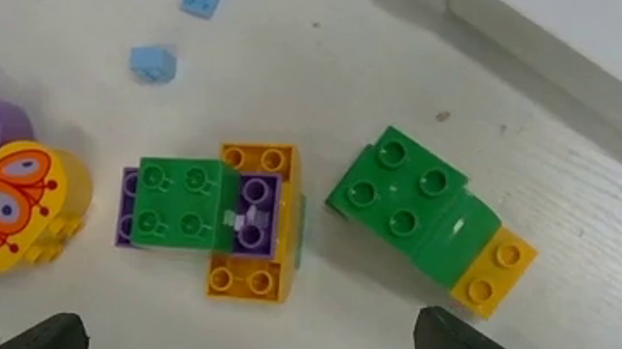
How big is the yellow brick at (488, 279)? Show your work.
True size ≈ 3.0 cm
Endpoints: (467, 307), (520, 239)
Size in pixels = sqrt((520 - 467)^2 + (307 - 239)^2) = 86 px
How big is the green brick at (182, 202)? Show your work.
True size ≈ 3.5 cm
Endpoints: (136, 200), (235, 206)
Size in pixels = sqrt((235 - 136)^2 + (206 - 200)^2) = 99 px
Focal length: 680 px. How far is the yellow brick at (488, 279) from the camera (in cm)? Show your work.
Depth = focal length * true size / size in pixels = 680 * 3.0 / 86 = 23.7 cm
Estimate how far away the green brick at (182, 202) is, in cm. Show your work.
Depth = focal length * true size / size in pixels = 680 * 3.5 / 99 = 24.0 cm
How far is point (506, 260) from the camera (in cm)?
24.2
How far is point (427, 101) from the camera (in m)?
0.285
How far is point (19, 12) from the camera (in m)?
0.338
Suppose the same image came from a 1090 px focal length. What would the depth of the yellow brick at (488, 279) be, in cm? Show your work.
Depth = focal length * true size / size in pixels = 1090 * 3.0 / 86 = 38.0 cm
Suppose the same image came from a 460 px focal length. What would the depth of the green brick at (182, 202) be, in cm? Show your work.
Depth = focal length * true size / size in pixels = 460 * 3.5 / 99 = 16.3 cm
